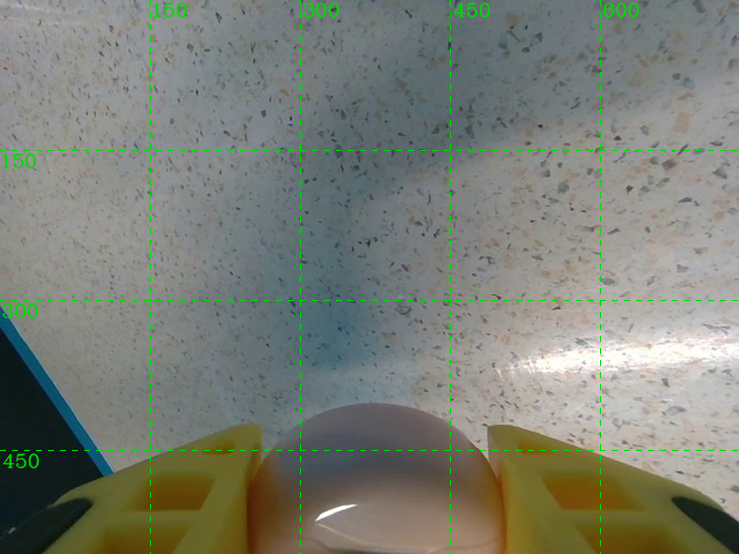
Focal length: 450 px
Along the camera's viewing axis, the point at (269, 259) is 228 millimeters out.
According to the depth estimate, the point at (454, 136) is 156 millimeters from the camera.
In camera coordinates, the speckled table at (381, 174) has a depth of 176 millimeters.
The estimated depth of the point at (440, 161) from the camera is 162 millimeters.
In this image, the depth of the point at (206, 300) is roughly 271 millimeters.
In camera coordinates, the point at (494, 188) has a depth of 157 millimeters.
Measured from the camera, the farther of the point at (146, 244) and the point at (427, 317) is the point at (146, 244).
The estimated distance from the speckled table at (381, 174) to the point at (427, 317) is 63 millimeters.
